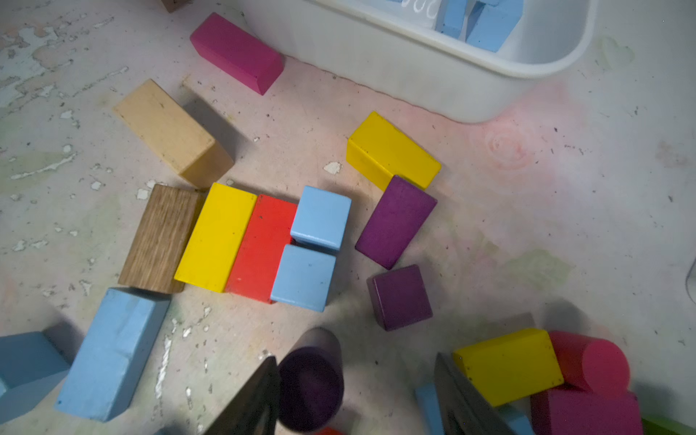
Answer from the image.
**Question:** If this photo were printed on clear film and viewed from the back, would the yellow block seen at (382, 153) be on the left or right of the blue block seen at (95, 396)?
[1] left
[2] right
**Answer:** [1]

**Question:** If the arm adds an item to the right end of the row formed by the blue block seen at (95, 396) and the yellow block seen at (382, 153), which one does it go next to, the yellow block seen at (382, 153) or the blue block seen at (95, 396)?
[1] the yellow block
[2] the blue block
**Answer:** [1]

